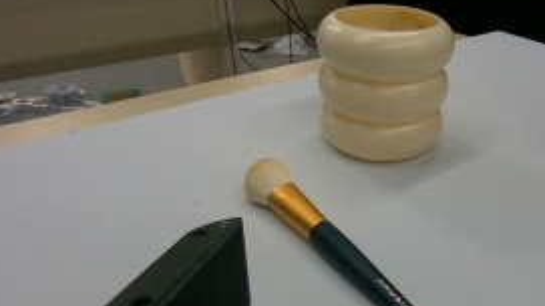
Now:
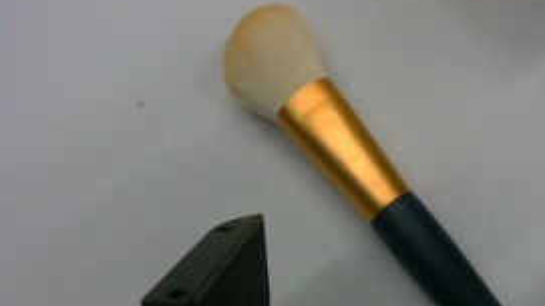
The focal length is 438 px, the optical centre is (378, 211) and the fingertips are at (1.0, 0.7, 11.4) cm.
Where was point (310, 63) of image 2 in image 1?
[285, 177]
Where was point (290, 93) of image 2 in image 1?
[274, 186]
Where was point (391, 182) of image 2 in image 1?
[319, 217]
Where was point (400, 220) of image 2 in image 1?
[327, 234]
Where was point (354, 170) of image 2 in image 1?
[302, 213]
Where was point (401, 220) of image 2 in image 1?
[327, 234]
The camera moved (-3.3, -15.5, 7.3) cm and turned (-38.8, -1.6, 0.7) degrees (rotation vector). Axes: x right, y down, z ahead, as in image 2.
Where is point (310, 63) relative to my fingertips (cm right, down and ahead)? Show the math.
Match in image 1: (285, 177)
Lens distortion: small
Corrected for the turn = (285, 177) rotated by (38.8, 1.6, -0.7) degrees = (264, -197)
Parallax in y = -197 - 63 = -260 px
Pixels from centre = -197 - 211 = -408 px
Depth = (focal length * move down - pixels from centre * move ahead) / parallax = (438 * (-15.5) - (-408) * 7.3) / (-260) = (-6789 - (-2978.4)) / (-260) = -3810.6 / (-260) = 14.7 cm
Right of the camera = (x - centre x) * depth / focal length = (310 - 378) * 14.7 / 438 = -2.3 cm
Down from the camera = (y - centre y) * depth / focal length = (63 - 211) * 14.7 / 438 = -5.0 cm
From the fingertips = (right, down, depth) - fingertips = (-2.3, -5.0, 14.7) - (1.0, 0.7, 11.4) = (-3.3, -5.7, 3.3) cm
If I closed now, would that point be between the fingertips? no
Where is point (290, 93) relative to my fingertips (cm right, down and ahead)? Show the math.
Match in image 1: (274, 186)
Lens distortion: small
Corrected for the turn = (274, 186) rotated by (38.8, 1.6, -0.7) degrees = (252, -180)
Parallax in y = -180 - 93 = -273 px
Pixels from centre = -180 - 211 = -391 px
Depth = (focal length * move down - pixels from centre * move ahead) / parallax = (438 * (-15.5) - (-391) * 7.3) / (-273) = (-6789 - (-2854.3)) / (-273) = -3934.7 / (-273) = 14.4 cm
Right of the camera = (x - centre x) * depth / focal length = (290 - 378) * 14.4 / 438 = -2.9 cm
Down from the camera = (y - centre y) * depth / focal length = (93 - 211) * 14.4 / 438 = -3.9 cm
From the fingertips = (right, down, depth) - fingertips = (-2.9, -3.9, 14.4) - (1.0, 0.7, 11.4) = (-3.9, -4.6, 3.0) cm
If I closed now, would that point be between the fingertips? no
